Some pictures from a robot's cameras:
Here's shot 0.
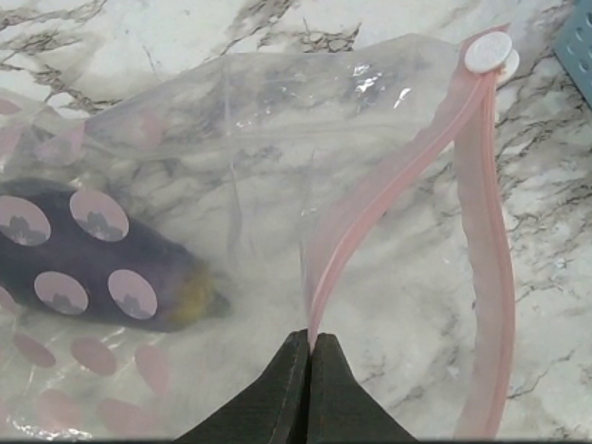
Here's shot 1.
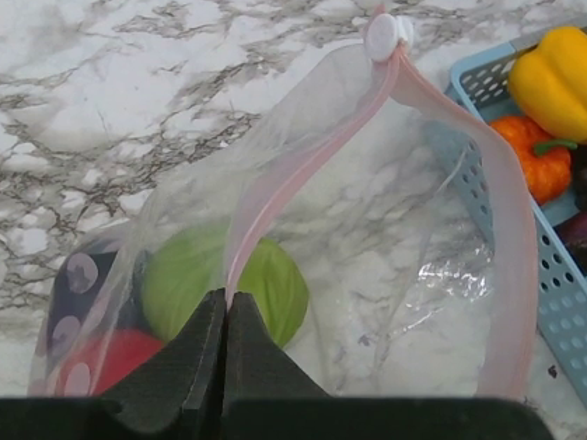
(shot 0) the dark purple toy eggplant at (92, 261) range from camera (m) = 0.360
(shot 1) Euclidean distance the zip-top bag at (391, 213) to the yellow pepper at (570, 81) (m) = 0.164
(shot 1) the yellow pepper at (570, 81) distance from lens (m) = 0.421
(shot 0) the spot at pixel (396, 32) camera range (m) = 0.403
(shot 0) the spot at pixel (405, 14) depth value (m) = 0.406
